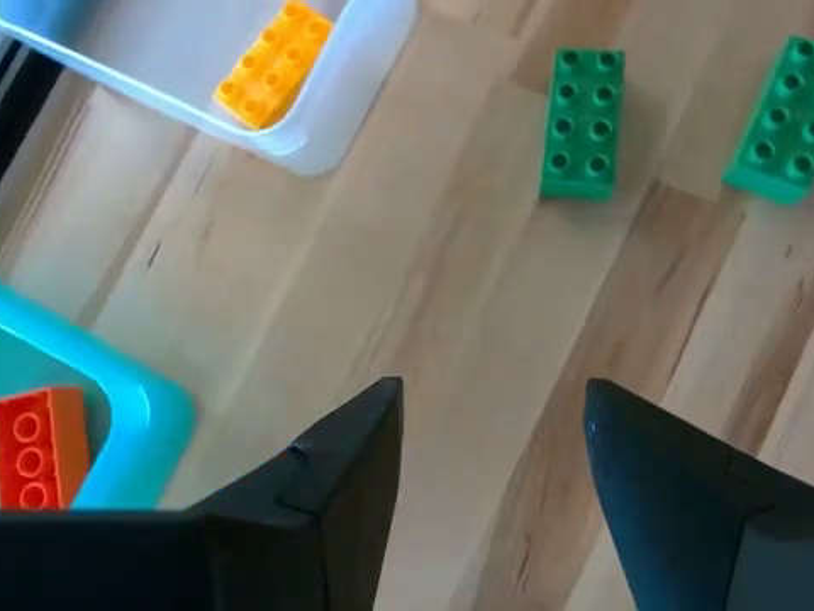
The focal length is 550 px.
Suppose the image is a map with north at the top. Is the yellow block at (273, 61) north of the red block at (36, 448)?
Answer: yes
Ranking the objects by how close they appear to the image's bottom edge, closest first, does the yellow block at (273, 61) rank above the red block at (36, 448)?
Answer: no
Suppose the yellow block at (273, 61) is moved to where the red block at (36, 448) now sits. Which way does it go in the image, right or left?
Answer: left
A person facing toward the camera: which side of the red block at (36, 448) is the yellow block at (273, 61) on for them, left or right?
Answer: left
